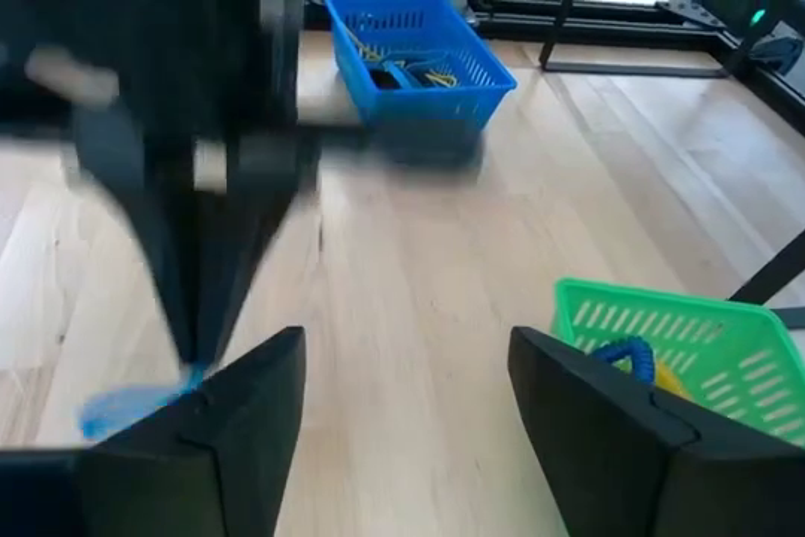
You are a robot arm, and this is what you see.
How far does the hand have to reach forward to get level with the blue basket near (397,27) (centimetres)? About 40.2 cm, forward only.
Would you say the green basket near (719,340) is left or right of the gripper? Right, as far as I can tell.
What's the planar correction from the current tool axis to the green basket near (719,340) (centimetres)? It's 17.1 cm to the right and 6.8 cm down in the gripper's frame.
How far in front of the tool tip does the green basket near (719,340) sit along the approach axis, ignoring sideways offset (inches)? Estimated 4.9 in.
